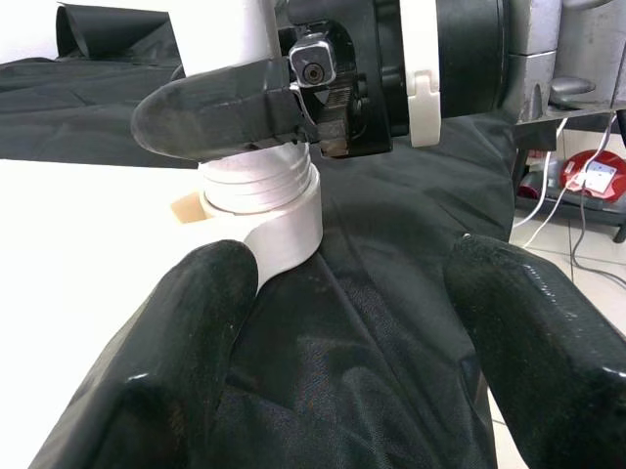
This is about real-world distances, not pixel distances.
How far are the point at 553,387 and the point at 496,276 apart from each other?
2.2 centimetres

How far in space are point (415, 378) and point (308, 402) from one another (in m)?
0.036

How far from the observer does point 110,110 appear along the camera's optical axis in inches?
12.71

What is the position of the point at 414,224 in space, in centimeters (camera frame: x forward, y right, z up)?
(19.1, 4.5, 0.4)

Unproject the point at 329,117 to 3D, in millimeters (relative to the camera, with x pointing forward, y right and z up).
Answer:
(113, 3, 33)

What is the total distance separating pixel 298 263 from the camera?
0.171 m

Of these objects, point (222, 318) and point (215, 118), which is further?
point (215, 118)

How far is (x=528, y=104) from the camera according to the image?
11.6 cm

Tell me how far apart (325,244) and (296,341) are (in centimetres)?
5.6

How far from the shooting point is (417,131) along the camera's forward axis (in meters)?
0.121

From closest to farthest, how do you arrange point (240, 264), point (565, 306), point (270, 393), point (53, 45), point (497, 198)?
point (565, 306)
point (240, 264)
point (270, 393)
point (497, 198)
point (53, 45)

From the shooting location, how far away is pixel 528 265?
0.072 metres

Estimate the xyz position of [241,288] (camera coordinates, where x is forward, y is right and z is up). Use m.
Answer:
(0.093, -0.018, -0.013)

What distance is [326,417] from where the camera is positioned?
120 mm

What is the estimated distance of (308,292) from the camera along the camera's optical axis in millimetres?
160

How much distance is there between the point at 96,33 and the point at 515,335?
1.827 ft

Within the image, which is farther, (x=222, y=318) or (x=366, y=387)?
(x=366, y=387)

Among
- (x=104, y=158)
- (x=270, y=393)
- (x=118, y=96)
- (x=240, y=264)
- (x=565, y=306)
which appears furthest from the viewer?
(x=118, y=96)

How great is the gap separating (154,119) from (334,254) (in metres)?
0.093

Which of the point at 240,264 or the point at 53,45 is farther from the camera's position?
the point at 53,45

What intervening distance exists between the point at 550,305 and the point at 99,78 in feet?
1.506

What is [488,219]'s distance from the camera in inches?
7.69

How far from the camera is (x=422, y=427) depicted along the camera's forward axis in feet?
0.389
